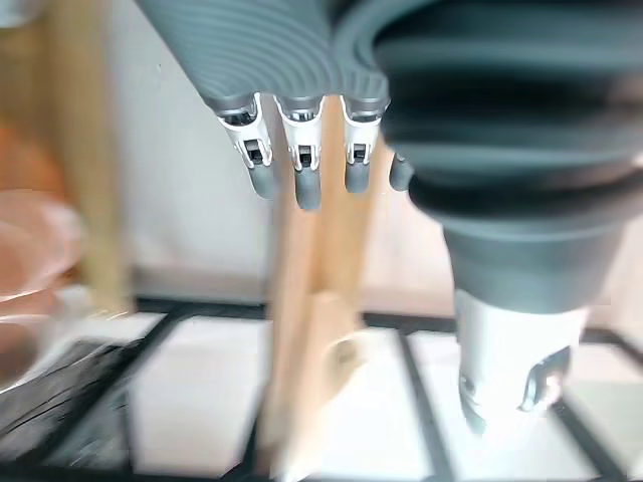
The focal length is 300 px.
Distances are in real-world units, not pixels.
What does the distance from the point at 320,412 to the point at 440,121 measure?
0.237m

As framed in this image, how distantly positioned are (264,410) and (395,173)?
0.651 ft

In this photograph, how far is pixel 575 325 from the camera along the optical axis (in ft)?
0.208

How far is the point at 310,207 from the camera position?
15.0 cm

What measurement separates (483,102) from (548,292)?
0.034 meters

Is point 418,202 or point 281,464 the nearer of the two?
point 418,202

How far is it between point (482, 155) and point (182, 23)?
0.208 feet

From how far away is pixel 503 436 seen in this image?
0.097 metres

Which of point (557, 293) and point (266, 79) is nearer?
point (557, 293)

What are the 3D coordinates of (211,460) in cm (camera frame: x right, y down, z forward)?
(-10.6, 18.7, 27.2)

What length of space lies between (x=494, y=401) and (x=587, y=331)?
2.032 ft

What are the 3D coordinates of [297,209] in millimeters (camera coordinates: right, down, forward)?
(-20, -25, 191)

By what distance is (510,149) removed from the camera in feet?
0.152

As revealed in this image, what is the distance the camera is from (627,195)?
4.4cm

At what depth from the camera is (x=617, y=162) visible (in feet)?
0.144

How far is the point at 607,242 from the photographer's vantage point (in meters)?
0.050

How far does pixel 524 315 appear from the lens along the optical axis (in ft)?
0.198

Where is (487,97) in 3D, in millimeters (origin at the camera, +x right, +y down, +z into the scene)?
(23, -23, 46)

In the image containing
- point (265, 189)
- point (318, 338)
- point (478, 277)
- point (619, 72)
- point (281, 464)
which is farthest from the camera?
point (318, 338)

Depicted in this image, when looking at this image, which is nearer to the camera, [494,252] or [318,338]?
[494,252]

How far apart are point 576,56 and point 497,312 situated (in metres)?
0.046

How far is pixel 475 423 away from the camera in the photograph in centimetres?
9.7

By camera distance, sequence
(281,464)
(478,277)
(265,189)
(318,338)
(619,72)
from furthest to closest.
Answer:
(318,338)
(281,464)
(265,189)
(478,277)
(619,72)
